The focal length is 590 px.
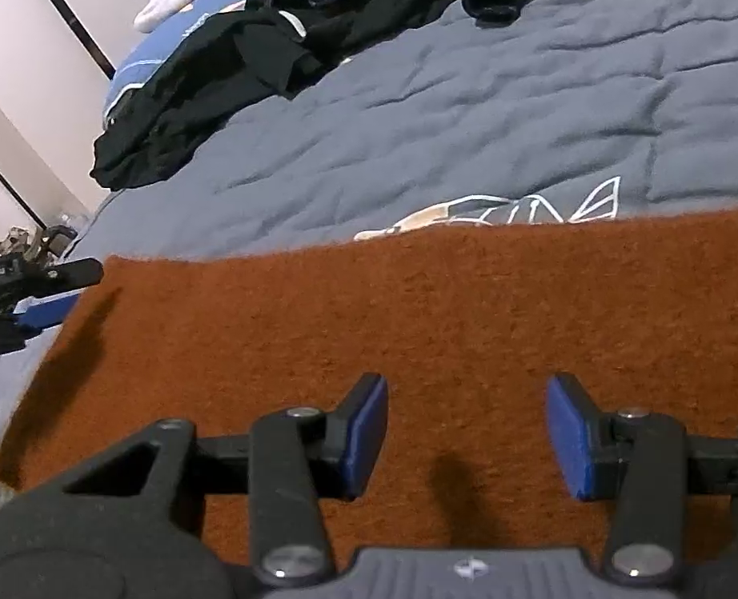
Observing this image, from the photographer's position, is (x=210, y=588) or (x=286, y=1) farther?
(x=286, y=1)

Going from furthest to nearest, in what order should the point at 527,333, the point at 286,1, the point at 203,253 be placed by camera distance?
the point at 286,1 > the point at 203,253 > the point at 527,333

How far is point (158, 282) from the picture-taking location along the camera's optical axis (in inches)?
14.35

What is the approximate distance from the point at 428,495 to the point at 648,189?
158 millimetres

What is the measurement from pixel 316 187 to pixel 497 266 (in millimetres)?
185

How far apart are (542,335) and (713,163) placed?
116 mm

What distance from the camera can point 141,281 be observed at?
0.38 m

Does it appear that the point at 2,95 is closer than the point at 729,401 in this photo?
No

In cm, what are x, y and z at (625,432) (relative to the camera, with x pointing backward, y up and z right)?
(-9.2, -2.3, 4.2)

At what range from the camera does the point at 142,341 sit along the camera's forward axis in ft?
1.09

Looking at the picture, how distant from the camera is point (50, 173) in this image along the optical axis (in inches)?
66.97

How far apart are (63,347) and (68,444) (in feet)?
0.33

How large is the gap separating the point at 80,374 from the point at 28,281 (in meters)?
0.07

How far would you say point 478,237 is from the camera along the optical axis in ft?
0.79

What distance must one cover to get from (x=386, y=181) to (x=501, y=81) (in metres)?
0.10

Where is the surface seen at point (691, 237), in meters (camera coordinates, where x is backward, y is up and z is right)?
(-0.188, 0.021, 0.113)

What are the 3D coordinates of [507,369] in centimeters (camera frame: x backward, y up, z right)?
(-19.5, -2.4, 4.6)

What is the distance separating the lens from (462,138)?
326mm

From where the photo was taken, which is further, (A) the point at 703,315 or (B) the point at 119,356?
(B) the point at 119,356

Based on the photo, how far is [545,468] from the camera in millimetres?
166

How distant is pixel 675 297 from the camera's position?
0.579ft

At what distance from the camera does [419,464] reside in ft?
0.62

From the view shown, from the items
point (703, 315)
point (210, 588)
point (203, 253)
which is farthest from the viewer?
point (203, 253)
